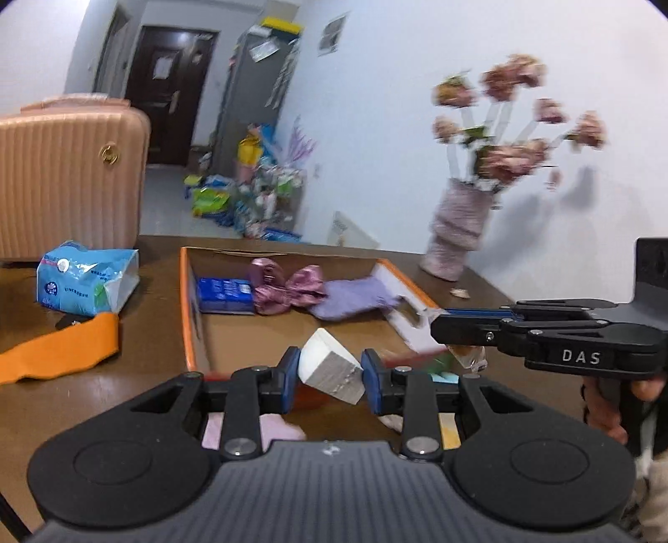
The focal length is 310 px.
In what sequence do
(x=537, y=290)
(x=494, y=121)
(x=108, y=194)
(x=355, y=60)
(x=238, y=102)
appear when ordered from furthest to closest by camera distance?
(x=238, y=102) → (x=355, y=60) → (x=494, y=121) → (x=537, y=290) → (x=108, y=194)

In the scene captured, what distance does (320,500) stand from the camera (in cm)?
4.4

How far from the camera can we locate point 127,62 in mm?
2780

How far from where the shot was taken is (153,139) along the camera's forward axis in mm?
3625

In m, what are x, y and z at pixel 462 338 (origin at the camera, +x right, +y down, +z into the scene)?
(0.112, 0.053, 0.252)

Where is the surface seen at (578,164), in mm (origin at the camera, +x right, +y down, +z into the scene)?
(628, -292, 575)

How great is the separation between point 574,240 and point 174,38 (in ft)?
16.09

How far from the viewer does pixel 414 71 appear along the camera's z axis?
1.13 meters

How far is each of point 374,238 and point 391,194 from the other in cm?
21.7

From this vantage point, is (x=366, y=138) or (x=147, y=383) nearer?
(x=147, y=383)

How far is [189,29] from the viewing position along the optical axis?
116.90 inches

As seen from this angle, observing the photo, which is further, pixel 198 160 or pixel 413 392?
pixel 198 160

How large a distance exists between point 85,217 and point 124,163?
99 millimetres

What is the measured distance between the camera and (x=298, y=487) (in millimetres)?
47

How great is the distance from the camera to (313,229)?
6.358ft

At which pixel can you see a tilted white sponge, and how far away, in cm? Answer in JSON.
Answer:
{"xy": [330, 368], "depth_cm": 12.7}

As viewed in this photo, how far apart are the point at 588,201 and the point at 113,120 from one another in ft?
3.16

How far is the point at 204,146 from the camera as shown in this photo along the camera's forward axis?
4.02 m
